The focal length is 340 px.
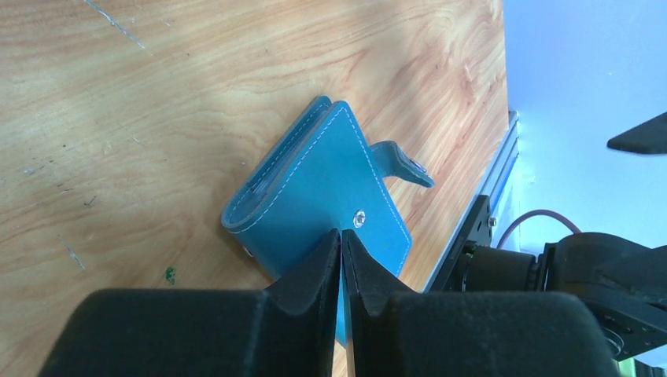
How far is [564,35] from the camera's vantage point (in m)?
0.431

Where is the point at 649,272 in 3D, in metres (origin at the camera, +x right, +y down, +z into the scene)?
(0.215, 0.056, 0.233)

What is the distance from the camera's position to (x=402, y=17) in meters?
0.212

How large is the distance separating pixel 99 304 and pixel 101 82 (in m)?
0.078

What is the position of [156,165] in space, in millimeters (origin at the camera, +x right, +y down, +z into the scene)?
(-55, -8, 101)

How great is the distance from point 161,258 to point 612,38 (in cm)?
53.4

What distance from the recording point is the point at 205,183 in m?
0.115

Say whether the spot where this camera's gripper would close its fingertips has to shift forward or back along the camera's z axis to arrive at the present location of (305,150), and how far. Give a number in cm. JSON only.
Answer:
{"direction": "back", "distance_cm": 1.9}

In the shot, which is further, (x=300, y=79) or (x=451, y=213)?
(x=451, y=213)

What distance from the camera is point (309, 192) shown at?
13.3cm

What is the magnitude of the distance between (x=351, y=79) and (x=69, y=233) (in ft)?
0.447

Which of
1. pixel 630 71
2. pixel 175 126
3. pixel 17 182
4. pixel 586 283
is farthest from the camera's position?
pixel 630 71

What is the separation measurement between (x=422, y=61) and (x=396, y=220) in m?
0.125

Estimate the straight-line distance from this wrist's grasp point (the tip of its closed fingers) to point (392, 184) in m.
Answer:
0.081

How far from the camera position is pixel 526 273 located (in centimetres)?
28.7

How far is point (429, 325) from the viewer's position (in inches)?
1.27

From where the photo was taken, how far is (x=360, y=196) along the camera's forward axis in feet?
0.523

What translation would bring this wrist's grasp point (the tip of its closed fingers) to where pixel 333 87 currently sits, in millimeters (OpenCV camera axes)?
(-2, -69, 15)

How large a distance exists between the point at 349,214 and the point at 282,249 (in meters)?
0.041

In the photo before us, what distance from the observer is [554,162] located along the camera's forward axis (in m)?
0.535

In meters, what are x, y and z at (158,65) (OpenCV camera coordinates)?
(-0.053, -0.037, 0.099)

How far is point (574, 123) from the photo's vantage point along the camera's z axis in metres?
0.488

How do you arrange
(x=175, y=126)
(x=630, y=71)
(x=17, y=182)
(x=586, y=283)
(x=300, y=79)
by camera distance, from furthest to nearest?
(x=630, y=71), (x=586, y=283), (x=300, y=79), (x=175, y=126), (x=17, y=182)

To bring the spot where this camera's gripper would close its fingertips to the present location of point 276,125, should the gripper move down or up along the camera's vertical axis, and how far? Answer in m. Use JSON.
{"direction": "up", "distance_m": 0.046}

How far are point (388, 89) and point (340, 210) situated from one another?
9.6cm

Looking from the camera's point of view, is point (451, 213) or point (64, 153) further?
point (451, 213)

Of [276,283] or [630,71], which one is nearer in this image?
[276,283]
